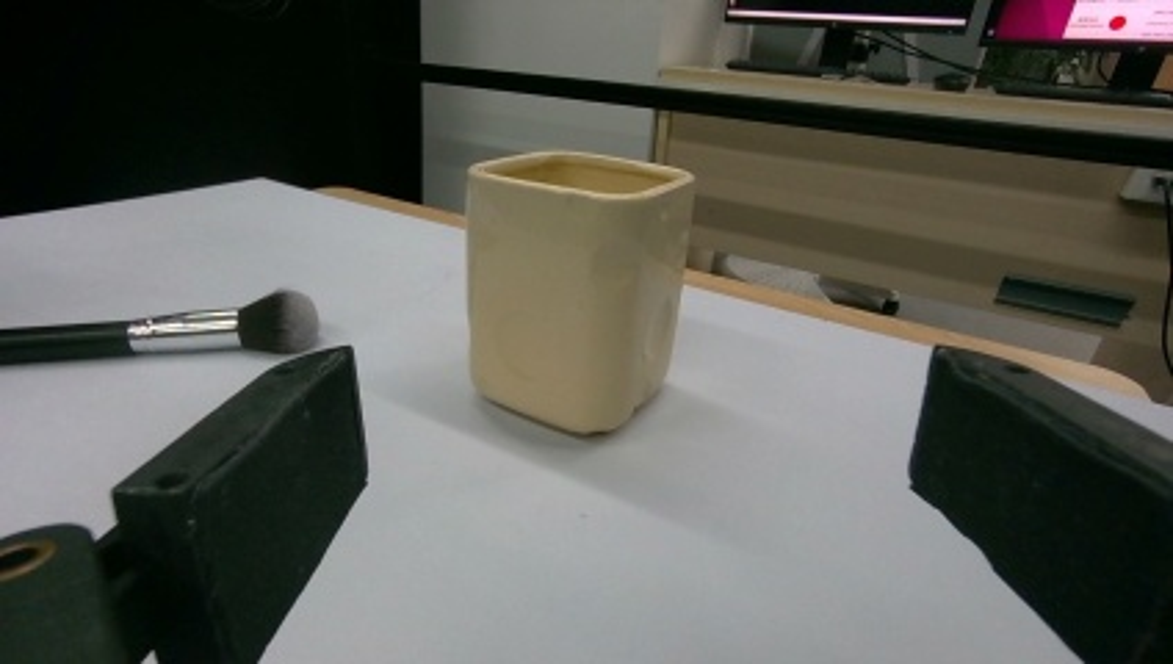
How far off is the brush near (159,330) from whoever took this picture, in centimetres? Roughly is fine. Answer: Its depth is about 30 centimetres.
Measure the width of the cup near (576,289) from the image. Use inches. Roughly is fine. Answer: Looks like 4 inches.
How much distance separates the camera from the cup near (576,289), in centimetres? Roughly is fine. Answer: Roughly 23 centimetres from the viewpoint.
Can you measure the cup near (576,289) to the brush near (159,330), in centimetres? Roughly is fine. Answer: About 23 centimetres, straight-line.
